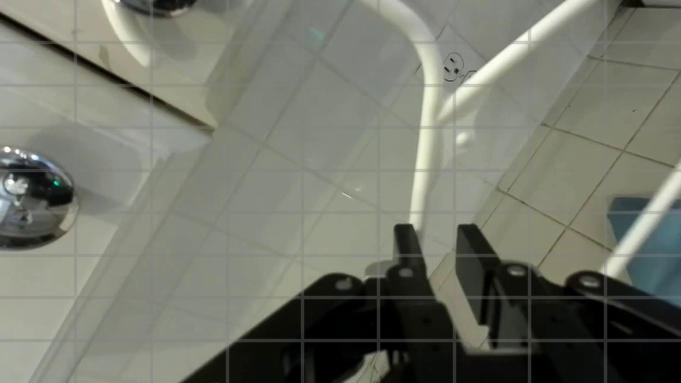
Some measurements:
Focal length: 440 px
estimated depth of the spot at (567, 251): 0.512 m
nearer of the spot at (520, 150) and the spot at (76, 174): The spot at (76, 174)
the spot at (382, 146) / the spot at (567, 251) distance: 0.256 m
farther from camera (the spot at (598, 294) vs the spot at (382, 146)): The spot at (382, 146)
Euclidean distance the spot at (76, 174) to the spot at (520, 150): 0.596 m
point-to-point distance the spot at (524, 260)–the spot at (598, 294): 0.474 m
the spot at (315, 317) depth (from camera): 0.104 m
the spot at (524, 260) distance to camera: 0.549 m
